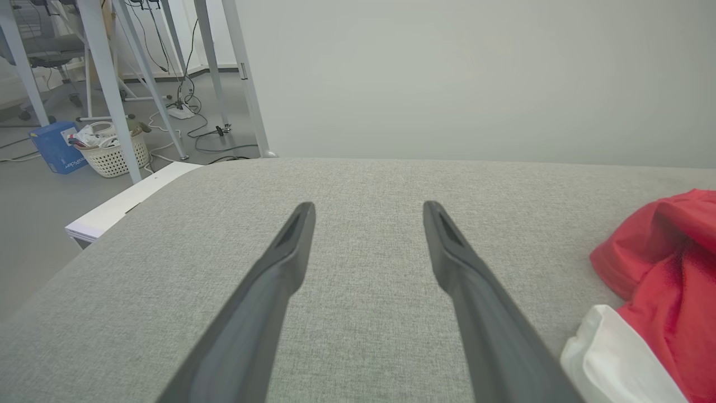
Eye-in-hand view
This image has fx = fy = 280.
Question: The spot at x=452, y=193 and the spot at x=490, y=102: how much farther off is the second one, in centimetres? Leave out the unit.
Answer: 23

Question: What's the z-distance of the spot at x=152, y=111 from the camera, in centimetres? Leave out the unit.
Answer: 189

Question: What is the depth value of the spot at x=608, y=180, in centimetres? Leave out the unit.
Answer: 33

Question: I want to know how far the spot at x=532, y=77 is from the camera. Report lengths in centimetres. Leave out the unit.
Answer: 50

